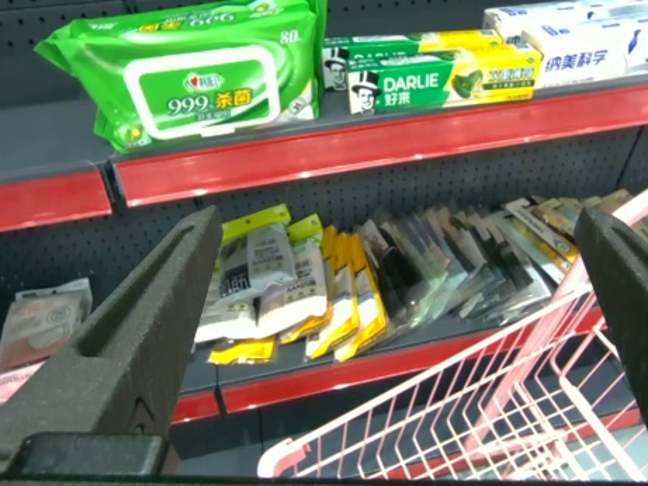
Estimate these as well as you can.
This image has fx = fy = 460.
For the spot at pixel (x=335, y=76) versus the spot at pixel (x=10, y=17), the deeper object is the spot at pixel (x=10, y=17).
Looking through the camera, the spot at pixel (x=619, y=99) is about 44 centimeters away.
The depth of the spot at pixel (x=130, y=31) is 36 centimeters.
The depth of the spot at pixel (x=335, y=350) is 72 centimeters.
The photo places the spot at pixel (x=600, y=70) at a depth of 44 centimeters.
The spot at pixel (x=515, y=68) sits 41 centimeters from the camera.
